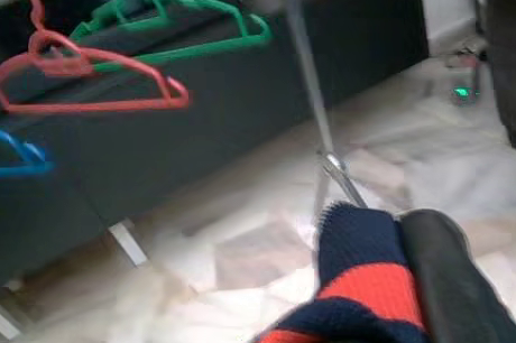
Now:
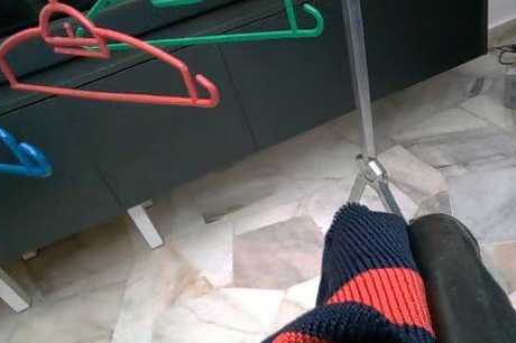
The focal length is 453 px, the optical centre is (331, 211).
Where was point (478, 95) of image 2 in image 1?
[428, 97]
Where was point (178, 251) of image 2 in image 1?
[162, 265]
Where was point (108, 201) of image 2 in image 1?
[92, 221]
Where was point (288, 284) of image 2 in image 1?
[268, 281]
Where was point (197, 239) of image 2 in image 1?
[179, 252]
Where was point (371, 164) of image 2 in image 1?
[329, 156]
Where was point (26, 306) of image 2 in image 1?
[19, 333]
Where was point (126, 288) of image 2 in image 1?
[115, 305]
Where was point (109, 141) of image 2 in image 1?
[89, 164]
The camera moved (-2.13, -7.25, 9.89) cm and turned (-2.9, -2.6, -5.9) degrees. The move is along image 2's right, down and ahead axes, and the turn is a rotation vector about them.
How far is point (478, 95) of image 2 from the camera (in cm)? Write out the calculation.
In image 1: (428, 97)
Lens distortion: small
With the camera's turn undone = (428, 97) rotated by (2.9, 2.6, 5.9) degrees = (464, 83)
Disparity in x = 464 - 478 = -14 px
Pixels from centre = 464 - 331 = 133 px
Depth = (focal length · move right - pixels from centre · move ahead) / disparity = (453 · (-2.13) - 133 · 9.89) / (-14) = (-964.89 - 1315.37) / (-14) = -2280.26 / (-14) = 162.9 cm
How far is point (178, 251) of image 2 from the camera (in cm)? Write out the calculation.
In image 1: (162, 265)
Lens distortion: small
With the camera's turn undone = (162, 265) rotated by (2.9, 2.6, 5.9) degrees = (182, 225)
Disparity in y = 225 - 251 = -26 px
Pixels from centre = 225 - 211 = 14 px
Depth = (focal length · move down - pixels from centre · move ahead) / disparity = (453 · (-7.25) - 14 · 9.89) / (-26) = (-3284.25 - 138.46) / (-26) = -3422.71 / (-26) = 131.6 cm
